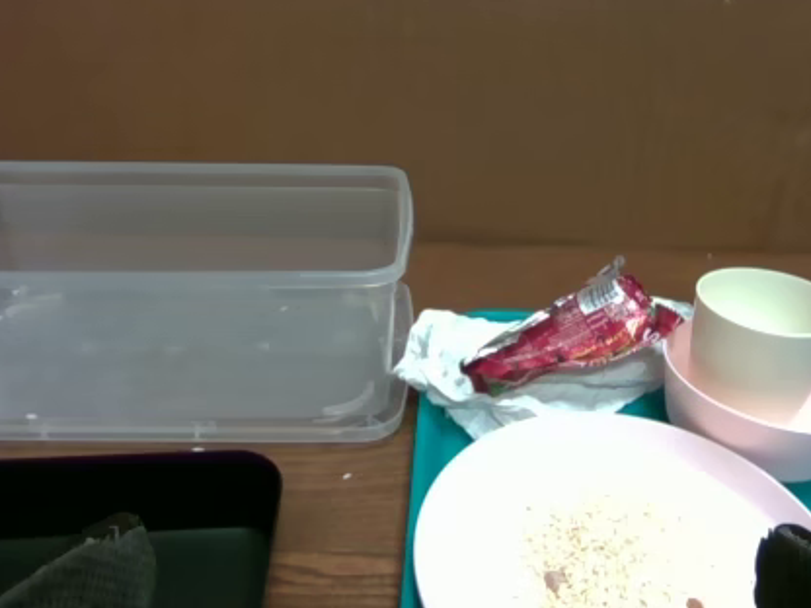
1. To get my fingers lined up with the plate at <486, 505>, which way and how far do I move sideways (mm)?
right 13
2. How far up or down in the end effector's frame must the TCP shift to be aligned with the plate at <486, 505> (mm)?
down 144
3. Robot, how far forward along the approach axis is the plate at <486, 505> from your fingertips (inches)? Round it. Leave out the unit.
7
